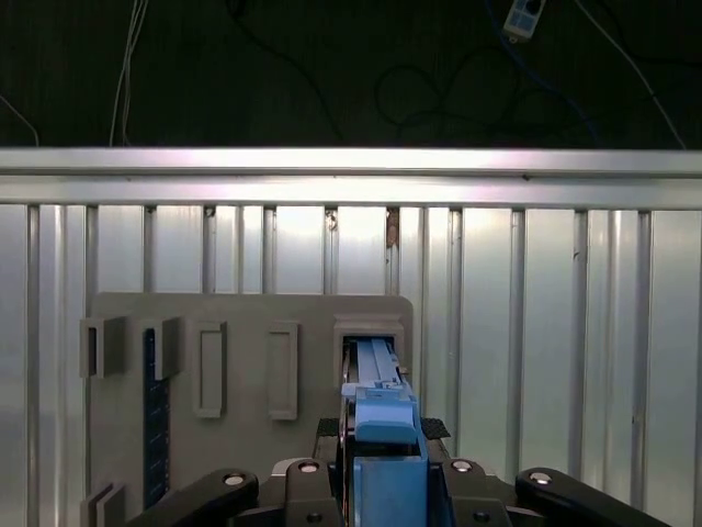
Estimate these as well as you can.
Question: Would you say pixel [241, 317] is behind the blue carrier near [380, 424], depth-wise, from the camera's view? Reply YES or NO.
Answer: YES.

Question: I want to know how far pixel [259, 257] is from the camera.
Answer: 28.3 centimeters.

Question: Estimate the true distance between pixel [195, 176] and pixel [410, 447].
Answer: 22.6 centimeters.

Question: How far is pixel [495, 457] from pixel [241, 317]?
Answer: 18.6 centimeters.

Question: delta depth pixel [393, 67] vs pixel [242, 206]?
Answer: 81.2 centimeters.

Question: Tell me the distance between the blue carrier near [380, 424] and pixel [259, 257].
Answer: 17.6 centimeters.

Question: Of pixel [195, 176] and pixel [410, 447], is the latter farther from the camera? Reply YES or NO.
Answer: NO.

